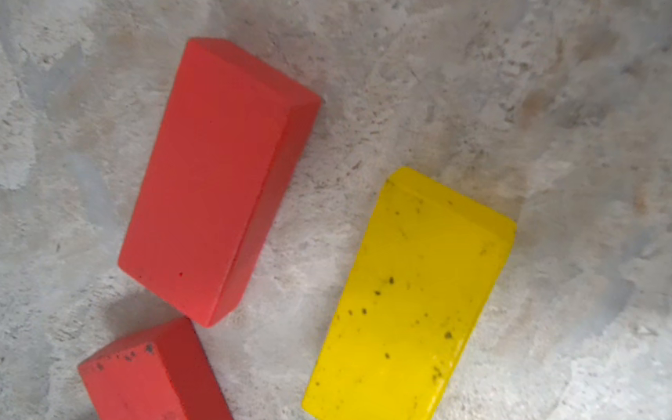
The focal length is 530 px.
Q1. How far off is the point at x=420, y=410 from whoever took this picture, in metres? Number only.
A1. 0.126

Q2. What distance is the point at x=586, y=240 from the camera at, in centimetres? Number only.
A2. 11.4

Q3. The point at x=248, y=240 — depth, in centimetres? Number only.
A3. 13.7

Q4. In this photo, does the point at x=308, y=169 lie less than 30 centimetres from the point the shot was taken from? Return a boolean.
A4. true

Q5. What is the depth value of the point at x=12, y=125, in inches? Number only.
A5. 6.8

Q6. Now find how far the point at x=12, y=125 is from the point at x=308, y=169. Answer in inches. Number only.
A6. 3.8

